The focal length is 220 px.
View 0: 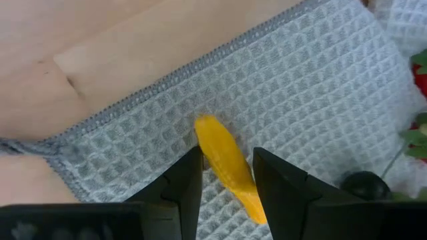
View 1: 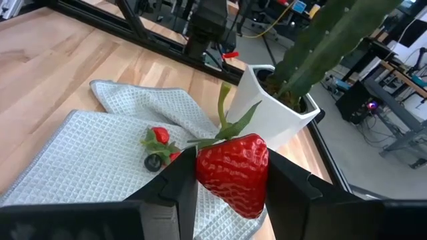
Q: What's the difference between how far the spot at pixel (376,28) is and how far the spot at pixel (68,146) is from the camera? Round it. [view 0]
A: Measured from the camera, the spot at pixel (376,28) sits behind the spot at pixel (68,146) by 3cm.
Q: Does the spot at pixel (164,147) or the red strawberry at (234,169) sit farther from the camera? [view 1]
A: Between the spot at pixel (164,147) and the red strawberry at (234,169), the object deeper in the scene is the spot at pixel (164,147).
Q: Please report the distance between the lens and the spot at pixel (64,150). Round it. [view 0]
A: The spot at pixel (64,150) lies at roughly 9cm from the camera.
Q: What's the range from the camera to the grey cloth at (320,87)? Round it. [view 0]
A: In camera coordinates, the grey cloth at (320,87) has a depth of 11cm.
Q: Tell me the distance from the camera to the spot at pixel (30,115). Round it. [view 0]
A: The image puts the spot at pixel (30,115) at a depth of 9cm.
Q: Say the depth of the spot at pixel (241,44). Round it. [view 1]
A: The spot at pixel (241,44) appears at a camera distance of 351cm.
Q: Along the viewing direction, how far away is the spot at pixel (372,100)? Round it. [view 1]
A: The scene depth at the spot at pixel (372,100) is 289cm.
